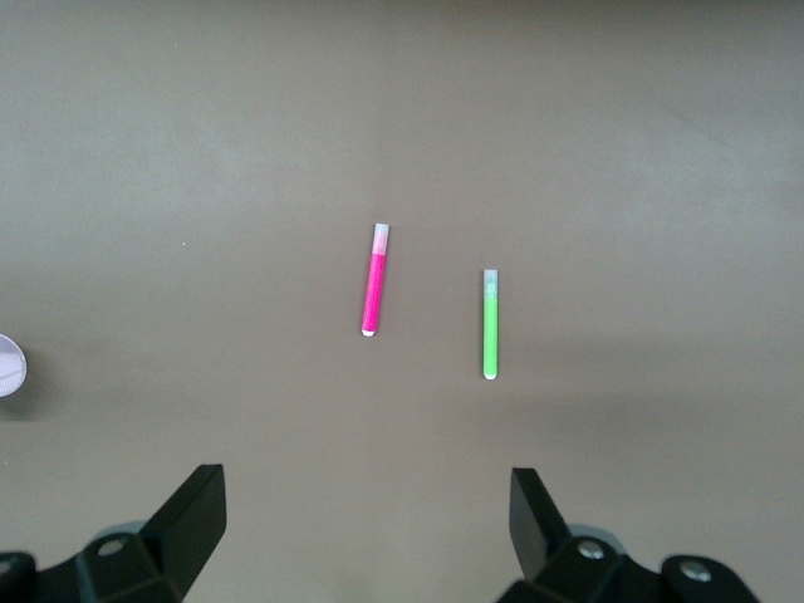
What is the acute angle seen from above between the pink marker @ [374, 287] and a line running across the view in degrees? 82
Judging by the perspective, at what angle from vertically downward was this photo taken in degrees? 7
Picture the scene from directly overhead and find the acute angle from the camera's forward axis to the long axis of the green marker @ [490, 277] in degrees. 3
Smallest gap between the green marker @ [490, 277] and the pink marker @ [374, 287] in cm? 12
